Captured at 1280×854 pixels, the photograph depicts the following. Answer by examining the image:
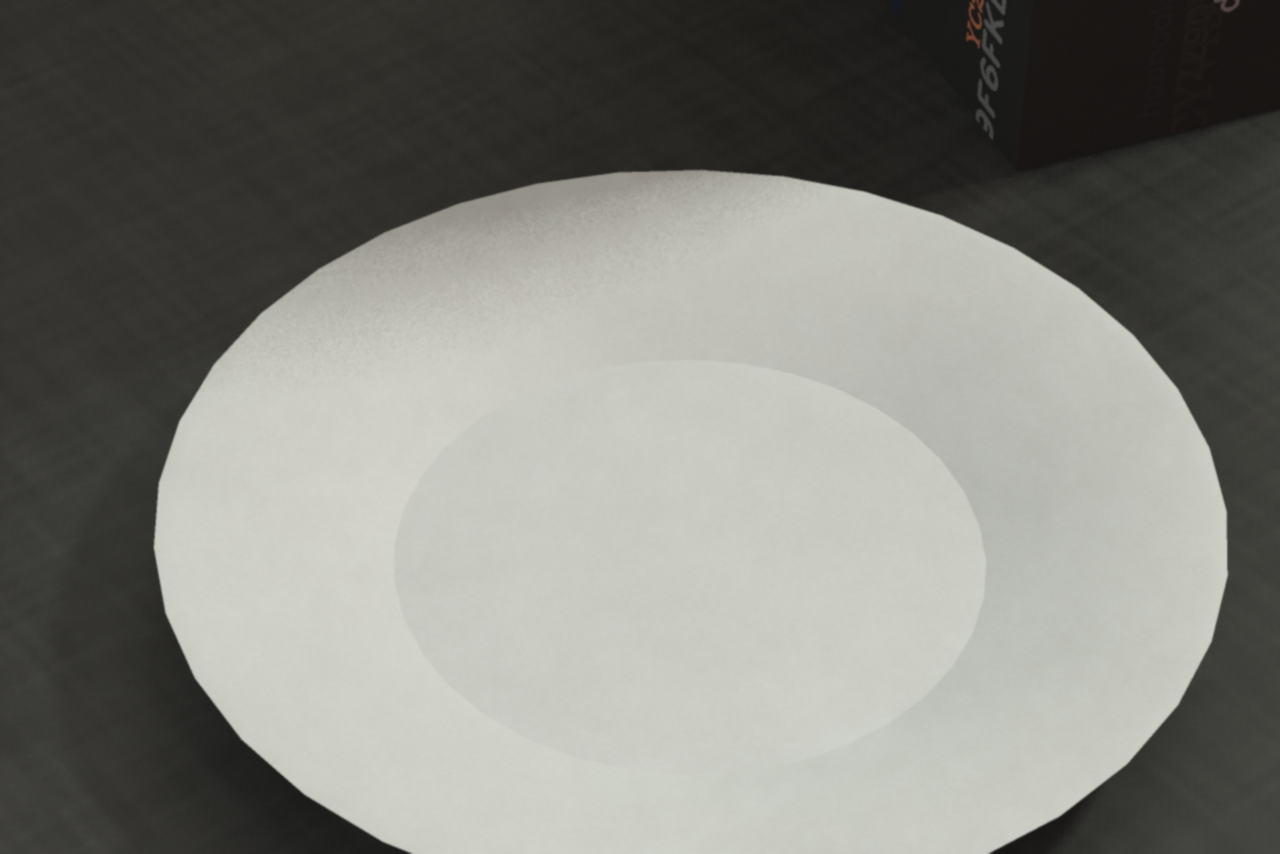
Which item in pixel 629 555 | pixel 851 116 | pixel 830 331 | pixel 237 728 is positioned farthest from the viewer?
pixel 851 116

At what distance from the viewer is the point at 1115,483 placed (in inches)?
20.41

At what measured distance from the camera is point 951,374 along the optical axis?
0.542 metres

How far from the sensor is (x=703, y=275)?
55.9 cm

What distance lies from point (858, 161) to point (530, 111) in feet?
0.201

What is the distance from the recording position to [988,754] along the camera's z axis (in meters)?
0.477

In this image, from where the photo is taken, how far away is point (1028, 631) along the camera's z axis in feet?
1.641

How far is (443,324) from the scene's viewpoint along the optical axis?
548 millimetres

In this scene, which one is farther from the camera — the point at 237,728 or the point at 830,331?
the point at 830,331

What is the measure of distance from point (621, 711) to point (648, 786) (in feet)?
0.058

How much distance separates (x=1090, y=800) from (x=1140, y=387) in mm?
77

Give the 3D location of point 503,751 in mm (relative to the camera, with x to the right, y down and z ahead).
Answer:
(-20, 47, 483)

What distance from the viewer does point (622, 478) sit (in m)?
0.531

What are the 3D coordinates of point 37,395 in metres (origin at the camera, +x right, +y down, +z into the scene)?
(-0.100, -0.005, 0.551)

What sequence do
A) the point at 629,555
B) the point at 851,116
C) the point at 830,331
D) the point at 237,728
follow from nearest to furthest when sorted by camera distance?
the point at 237,728 → the point at 629,555 → the point at 830,331 → the point at 851,116

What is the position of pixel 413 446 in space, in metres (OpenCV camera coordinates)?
(-0.036, 0.003, 0.534)

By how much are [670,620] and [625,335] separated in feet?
0.213

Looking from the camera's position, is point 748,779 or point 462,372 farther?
point 462,372

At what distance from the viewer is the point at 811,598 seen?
51.1cm

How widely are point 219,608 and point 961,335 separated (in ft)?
0.438

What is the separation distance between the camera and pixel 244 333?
0.538m

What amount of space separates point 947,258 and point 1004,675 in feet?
0.297

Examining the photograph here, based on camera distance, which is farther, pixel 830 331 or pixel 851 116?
pixel 851 116
